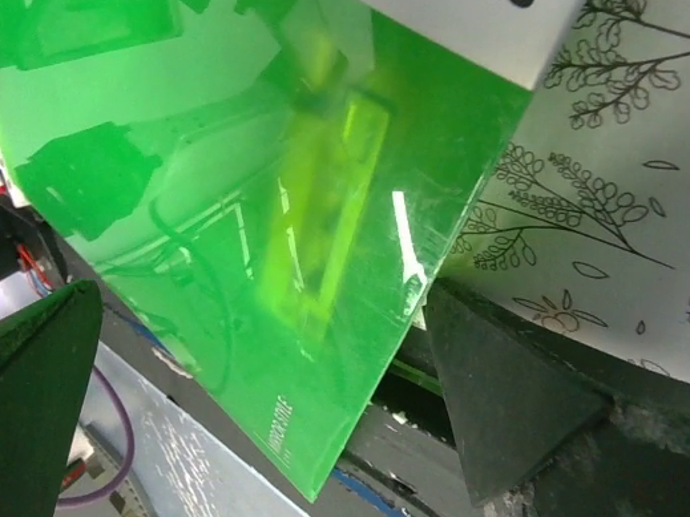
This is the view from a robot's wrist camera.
Prompt: Would a 50 mm advance of the TCP along its approach vector fall short of the thin green folder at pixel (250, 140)? Yes or no?
Response: No.

Prompt: How far left/right must the TCP travel to sit in line with the thin green folder in mm? Roughly is fine.
Response: Left by 3 mm.

